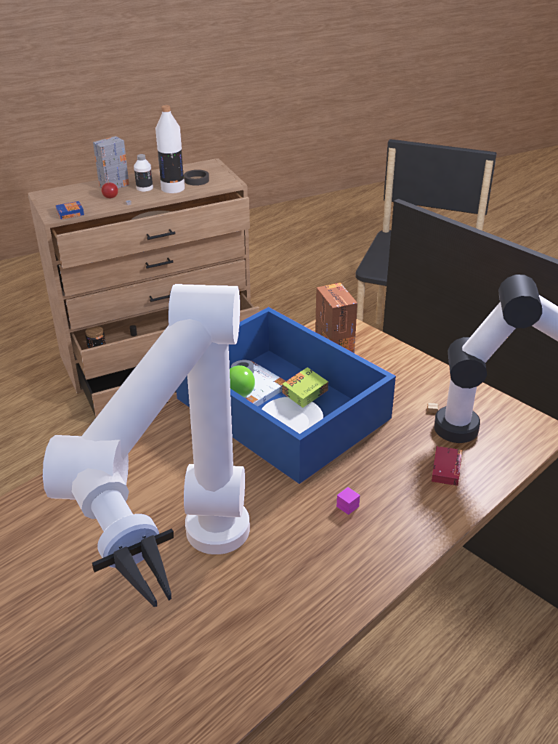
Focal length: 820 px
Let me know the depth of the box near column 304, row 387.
Roughly 6.1 feet from the viewpoint.
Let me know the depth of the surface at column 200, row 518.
Roughly 5.0 feet from the viewpoint.
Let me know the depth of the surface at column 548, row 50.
Roughly 16.3 feet from the viewpoint.
